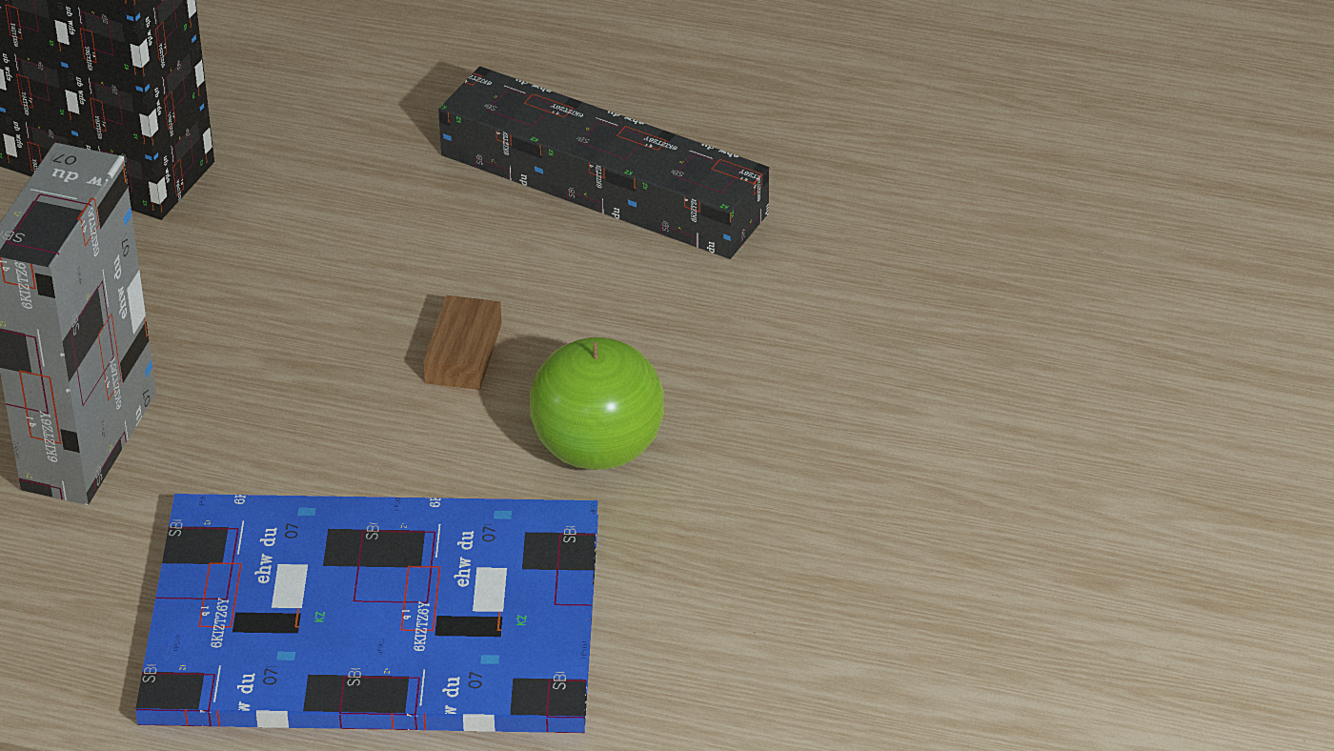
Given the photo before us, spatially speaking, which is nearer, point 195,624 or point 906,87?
point 195,624

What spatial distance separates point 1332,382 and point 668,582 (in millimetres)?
401

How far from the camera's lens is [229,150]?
224.0 centimetres

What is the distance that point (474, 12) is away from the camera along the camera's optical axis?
233.8 cm

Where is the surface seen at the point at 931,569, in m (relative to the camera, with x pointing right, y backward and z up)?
(0.140, -1.979, -0.103)

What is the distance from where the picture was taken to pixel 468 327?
82.55 inches

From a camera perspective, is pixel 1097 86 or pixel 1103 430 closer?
pixel 1103 430

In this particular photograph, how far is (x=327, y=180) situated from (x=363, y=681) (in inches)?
16.40

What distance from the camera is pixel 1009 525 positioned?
6.569ft

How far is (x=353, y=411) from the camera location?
207.2 cm

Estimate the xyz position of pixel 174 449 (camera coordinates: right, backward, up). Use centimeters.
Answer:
(-27.0, -205.1, -4.1)

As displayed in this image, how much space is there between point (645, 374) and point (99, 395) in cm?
29.3

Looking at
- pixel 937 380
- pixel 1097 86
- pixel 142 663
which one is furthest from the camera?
pixel 1097 86

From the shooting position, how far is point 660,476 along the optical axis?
2.032m

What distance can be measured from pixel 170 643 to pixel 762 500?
32.9 centimetres

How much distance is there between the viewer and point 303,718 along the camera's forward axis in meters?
1.894

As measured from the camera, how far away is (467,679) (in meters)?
1.908
